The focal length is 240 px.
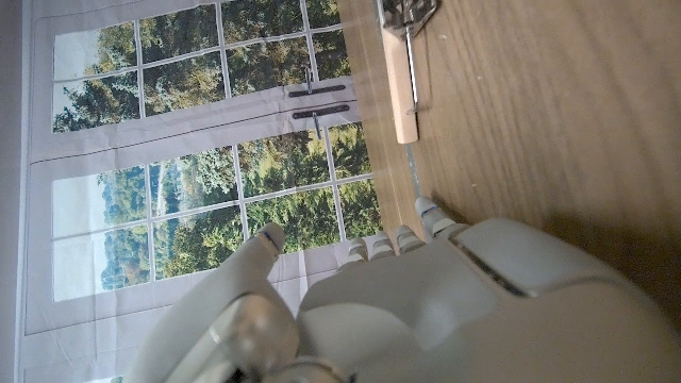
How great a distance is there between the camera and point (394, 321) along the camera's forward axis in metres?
0.056

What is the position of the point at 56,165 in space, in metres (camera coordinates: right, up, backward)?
(-0.611, 0.065, -0.520)

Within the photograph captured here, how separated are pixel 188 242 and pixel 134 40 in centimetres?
46.7

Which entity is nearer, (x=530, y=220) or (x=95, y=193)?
(x=530, y=220)

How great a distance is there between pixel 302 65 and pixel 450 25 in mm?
470

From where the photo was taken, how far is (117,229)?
0.500m

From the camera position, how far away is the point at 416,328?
0.054 m

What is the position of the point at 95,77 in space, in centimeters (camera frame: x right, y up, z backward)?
(-56.0, 25.9, -55.3)

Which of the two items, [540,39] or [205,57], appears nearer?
[540,39]

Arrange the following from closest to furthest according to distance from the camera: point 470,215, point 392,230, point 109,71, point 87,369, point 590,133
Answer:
point 590,133
point 470,215
point 392,230
point 87,369
point 109,71

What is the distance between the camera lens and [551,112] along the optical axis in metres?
0.084

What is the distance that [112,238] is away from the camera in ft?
1.632

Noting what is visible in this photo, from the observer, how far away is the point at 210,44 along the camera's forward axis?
0.552m

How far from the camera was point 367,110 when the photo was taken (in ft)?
1.374

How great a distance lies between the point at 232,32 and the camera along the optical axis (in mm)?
555

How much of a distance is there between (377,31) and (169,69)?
519 millimetres

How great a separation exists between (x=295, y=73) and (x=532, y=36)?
0.520 m

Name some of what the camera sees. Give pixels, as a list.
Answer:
- stick (401, 85)
